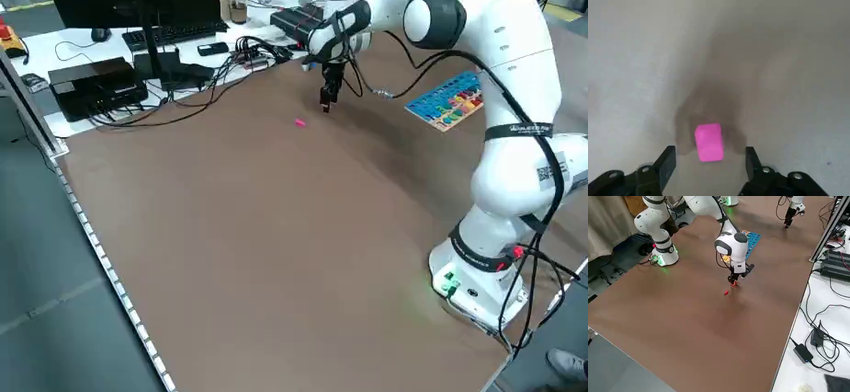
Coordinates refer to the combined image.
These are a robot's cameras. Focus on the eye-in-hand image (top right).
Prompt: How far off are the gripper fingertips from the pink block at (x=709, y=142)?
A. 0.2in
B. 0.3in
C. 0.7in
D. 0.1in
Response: C.

